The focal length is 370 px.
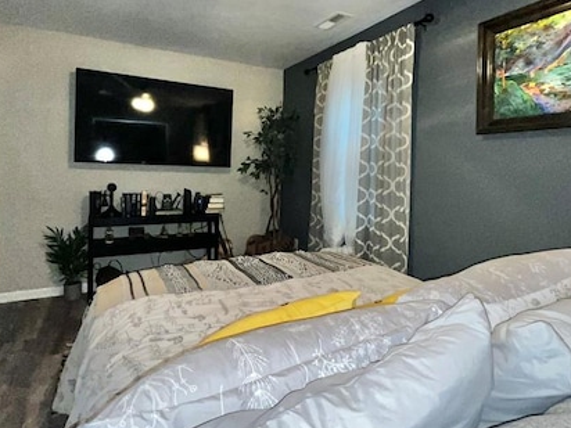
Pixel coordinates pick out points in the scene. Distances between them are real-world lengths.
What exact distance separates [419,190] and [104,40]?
3222mm

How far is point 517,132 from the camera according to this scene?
6.61 ft

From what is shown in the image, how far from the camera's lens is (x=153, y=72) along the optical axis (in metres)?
3.72

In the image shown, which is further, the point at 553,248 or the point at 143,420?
the point at 553,248

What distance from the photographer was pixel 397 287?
183 centimetres

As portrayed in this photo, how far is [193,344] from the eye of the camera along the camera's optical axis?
1.25 metres

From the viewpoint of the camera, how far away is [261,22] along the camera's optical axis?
294 cm

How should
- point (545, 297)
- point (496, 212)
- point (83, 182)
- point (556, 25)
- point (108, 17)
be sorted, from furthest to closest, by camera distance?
point (83, 182), point (108, 17), point (496, 212), point (556, 25), point (545, 297)

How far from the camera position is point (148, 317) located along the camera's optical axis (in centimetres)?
145

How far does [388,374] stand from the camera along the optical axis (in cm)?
64

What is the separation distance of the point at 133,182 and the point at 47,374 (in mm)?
1989

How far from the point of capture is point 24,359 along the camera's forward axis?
2470 mm

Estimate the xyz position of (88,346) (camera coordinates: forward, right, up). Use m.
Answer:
(1.48, -0.75, -0.49)

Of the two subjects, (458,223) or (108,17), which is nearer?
(458,223)

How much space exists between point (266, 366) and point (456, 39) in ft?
7.88

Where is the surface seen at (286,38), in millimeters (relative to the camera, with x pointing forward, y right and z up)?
(3281, 8, 1655)

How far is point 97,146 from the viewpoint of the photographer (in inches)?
138

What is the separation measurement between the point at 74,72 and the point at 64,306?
2146 mm

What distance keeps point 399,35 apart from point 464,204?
1336mm

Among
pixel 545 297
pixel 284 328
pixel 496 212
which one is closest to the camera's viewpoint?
pixel 284 328

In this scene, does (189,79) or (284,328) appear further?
(189,79)

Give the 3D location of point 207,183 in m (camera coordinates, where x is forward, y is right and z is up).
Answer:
(4.14, -0.87, 0.37)

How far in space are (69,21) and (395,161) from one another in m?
2.95
